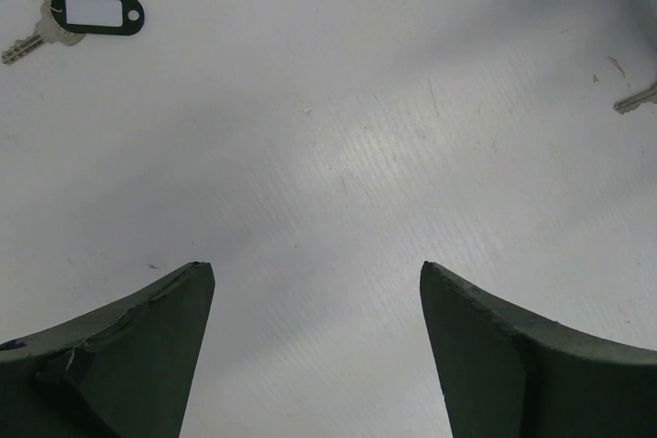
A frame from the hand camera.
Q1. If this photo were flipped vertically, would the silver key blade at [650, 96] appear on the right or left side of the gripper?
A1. right

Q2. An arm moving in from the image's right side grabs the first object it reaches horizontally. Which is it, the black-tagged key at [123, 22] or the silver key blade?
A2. the silver key blade

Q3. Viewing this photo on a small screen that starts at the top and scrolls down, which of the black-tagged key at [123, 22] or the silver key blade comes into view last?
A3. the silver key blade

